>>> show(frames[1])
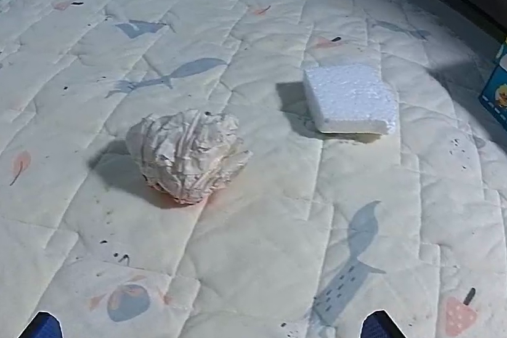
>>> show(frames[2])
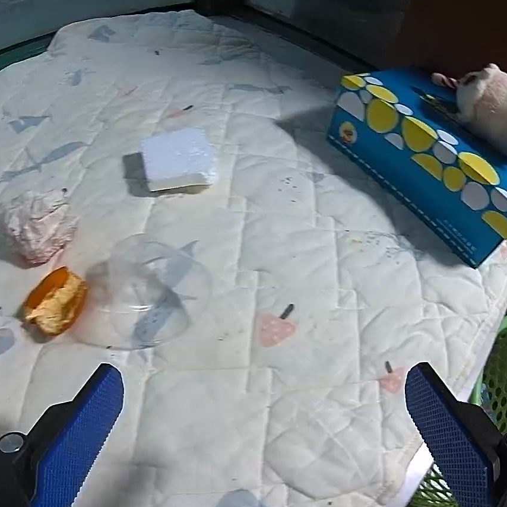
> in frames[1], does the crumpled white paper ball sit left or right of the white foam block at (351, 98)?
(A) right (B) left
B
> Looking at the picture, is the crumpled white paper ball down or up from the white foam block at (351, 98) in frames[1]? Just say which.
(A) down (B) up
A
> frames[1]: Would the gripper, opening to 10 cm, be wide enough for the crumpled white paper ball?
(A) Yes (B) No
A
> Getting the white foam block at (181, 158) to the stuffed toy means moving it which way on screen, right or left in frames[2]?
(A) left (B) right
B
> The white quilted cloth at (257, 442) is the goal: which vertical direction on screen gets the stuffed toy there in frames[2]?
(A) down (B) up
A
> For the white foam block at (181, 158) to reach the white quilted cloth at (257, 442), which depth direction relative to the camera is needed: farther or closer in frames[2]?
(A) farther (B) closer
B
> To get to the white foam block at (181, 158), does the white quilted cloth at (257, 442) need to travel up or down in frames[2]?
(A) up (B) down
A
